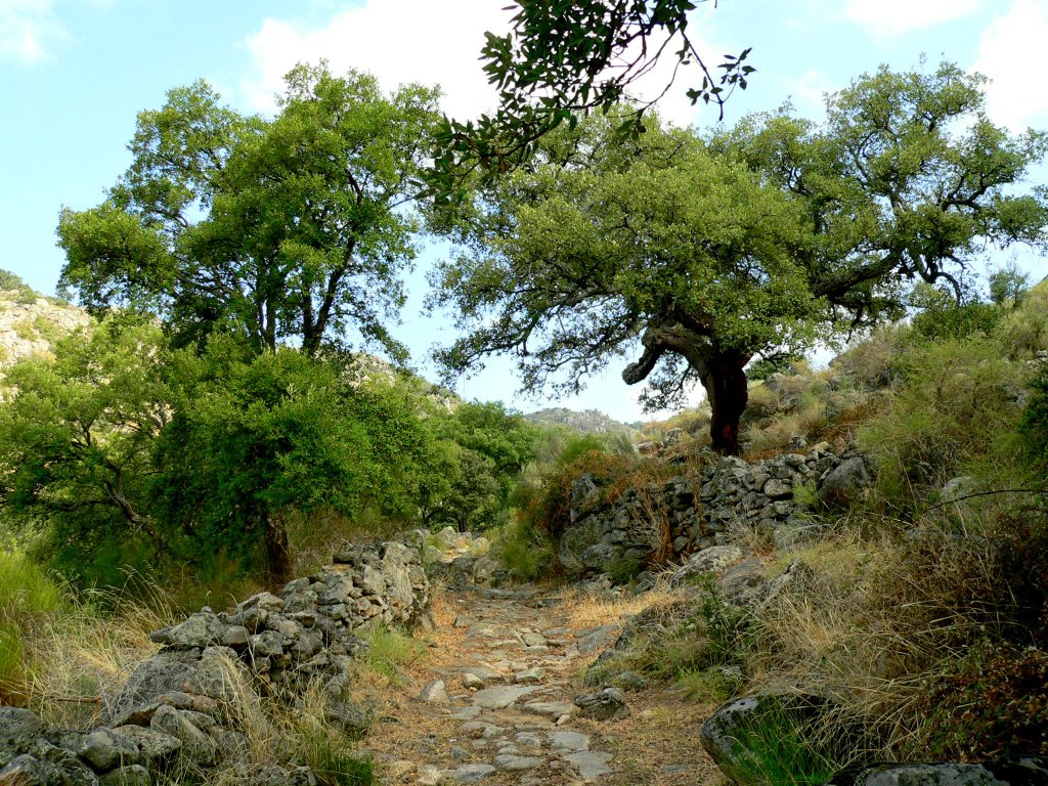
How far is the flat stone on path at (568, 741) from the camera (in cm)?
620.7
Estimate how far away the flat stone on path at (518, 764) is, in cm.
575.8
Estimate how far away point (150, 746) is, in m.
4.324
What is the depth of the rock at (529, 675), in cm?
881.2
